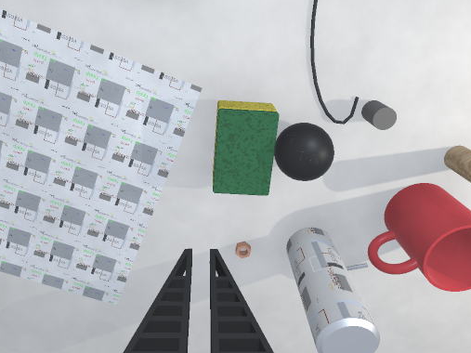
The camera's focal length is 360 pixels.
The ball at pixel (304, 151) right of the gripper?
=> yep
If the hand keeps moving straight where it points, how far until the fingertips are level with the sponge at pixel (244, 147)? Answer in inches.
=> Approximately 6.0 in.
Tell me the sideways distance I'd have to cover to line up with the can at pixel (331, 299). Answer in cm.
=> Just about 11.0 cm right.
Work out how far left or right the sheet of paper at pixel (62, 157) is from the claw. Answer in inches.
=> I'd say 5.9 in left.
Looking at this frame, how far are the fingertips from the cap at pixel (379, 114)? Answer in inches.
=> Something like 9.2 in.
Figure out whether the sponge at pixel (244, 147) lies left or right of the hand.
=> Right, as far as I can tell.
